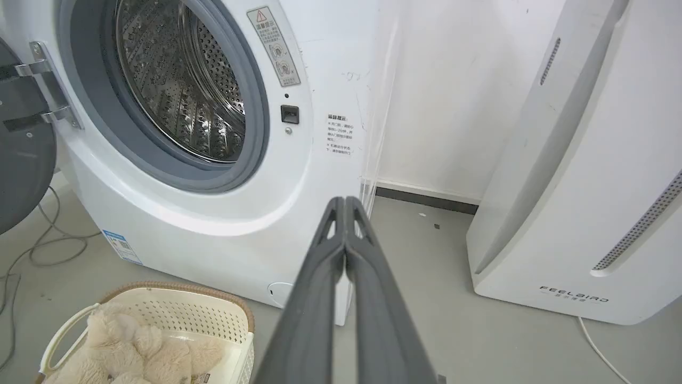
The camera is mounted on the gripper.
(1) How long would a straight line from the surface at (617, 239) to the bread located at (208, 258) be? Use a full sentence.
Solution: I don't see the bread anywhere in the frame.
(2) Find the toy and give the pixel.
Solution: (132, 346)
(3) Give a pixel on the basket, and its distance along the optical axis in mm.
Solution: (213, 315), 498 millimeters
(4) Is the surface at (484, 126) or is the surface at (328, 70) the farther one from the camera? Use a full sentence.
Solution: Of the surface at (484, 126) and the surface at (328, 70), the one farther from the camera is the surface at (484, 126).
